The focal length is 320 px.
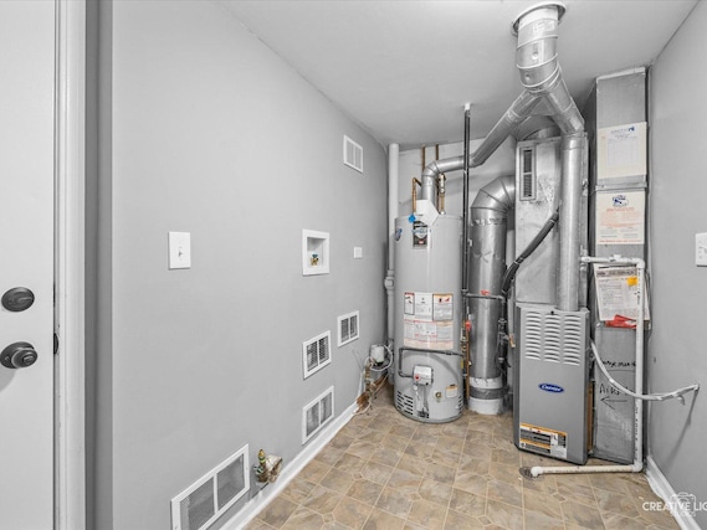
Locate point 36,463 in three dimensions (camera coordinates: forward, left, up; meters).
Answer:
(0.90, 0.94, -0.59)

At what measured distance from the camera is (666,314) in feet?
5.85

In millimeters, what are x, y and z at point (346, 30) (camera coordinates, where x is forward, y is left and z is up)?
(1599, 43, 1174)

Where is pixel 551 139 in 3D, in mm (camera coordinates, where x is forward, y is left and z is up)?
(2360, -1403, 898)

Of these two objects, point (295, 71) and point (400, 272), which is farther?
point (400, 272)

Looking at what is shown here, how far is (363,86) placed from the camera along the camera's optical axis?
85.0 inches

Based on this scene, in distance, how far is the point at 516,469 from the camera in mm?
1984

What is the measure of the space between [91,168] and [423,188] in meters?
2.41

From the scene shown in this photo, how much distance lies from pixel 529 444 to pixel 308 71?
279cm

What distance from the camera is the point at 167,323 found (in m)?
1.17

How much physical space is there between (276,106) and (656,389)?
2.65 metres

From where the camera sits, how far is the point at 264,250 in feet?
5.43

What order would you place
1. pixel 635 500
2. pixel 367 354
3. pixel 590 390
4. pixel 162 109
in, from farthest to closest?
pixel 367 354, pixel 590 390, pixel 635 500, pixel 162 109

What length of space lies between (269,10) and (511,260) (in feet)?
8.65

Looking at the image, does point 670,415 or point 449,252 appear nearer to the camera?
point 670,415

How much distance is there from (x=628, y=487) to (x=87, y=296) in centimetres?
276

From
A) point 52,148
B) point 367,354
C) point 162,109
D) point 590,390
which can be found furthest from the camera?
point 367,354

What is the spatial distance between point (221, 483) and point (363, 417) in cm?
140

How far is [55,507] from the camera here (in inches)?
37.4

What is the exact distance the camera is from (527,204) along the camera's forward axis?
2.45 meters

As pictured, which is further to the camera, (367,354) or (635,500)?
(367,354)

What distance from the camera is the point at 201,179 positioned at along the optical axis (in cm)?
130

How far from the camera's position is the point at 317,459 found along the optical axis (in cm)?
204
